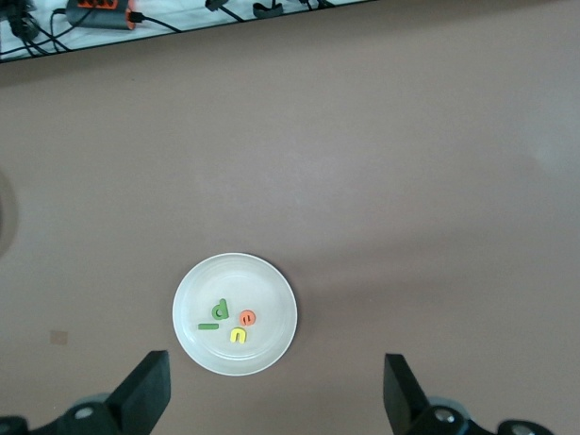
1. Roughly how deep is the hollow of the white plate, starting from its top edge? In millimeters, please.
18
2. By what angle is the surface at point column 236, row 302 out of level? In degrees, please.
1
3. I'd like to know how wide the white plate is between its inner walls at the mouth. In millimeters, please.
186
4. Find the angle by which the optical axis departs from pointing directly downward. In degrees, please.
4
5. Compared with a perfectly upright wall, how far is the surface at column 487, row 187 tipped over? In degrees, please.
90
